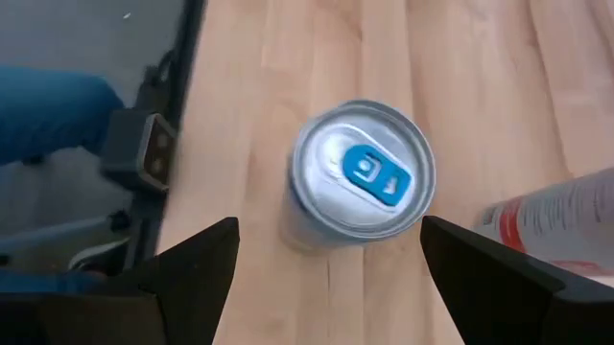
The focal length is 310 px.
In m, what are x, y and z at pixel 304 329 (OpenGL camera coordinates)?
(0.000, -0.106, -0.210)

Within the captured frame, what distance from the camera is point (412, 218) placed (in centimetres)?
10.2

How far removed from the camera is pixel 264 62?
0.897 feet

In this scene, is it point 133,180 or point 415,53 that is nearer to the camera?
point 133,180

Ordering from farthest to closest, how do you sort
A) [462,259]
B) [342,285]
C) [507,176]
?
[507,176] → [342,285] → [462,259]

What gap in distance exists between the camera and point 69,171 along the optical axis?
2.601 feet

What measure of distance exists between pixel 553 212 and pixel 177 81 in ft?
0.88

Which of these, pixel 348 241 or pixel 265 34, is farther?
pixel 265 34

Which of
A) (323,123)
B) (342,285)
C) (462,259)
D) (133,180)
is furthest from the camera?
(342,285)

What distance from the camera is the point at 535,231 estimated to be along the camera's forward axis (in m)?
0.18

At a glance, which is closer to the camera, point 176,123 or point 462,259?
point 462,259

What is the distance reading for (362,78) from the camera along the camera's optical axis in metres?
0.28

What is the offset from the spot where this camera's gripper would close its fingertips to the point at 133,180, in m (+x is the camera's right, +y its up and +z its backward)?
(-0.112, 0.014, -0.074)

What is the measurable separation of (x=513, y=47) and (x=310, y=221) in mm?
317

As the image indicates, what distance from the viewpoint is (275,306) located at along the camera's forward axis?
0.698ft

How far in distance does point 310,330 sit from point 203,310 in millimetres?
153

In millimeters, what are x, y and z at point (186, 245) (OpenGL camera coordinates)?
(-31, -19, -81)

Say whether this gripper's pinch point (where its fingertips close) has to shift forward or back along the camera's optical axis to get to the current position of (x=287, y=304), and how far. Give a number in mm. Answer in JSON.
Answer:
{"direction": "forward", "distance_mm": 105}

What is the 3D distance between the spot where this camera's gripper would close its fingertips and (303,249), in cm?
12.4

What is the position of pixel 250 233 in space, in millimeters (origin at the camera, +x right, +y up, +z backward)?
(-39, -44, -227)

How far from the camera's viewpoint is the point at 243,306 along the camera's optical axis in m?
0.21

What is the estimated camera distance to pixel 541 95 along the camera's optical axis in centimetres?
28.9

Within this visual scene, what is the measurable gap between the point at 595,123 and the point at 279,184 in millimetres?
296

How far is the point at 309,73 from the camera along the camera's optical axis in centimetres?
27.4

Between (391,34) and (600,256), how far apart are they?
23.2 cm

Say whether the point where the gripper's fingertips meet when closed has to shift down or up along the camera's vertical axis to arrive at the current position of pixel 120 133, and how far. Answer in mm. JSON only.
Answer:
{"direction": "up", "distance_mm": 42}

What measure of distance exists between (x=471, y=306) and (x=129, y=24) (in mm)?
1208
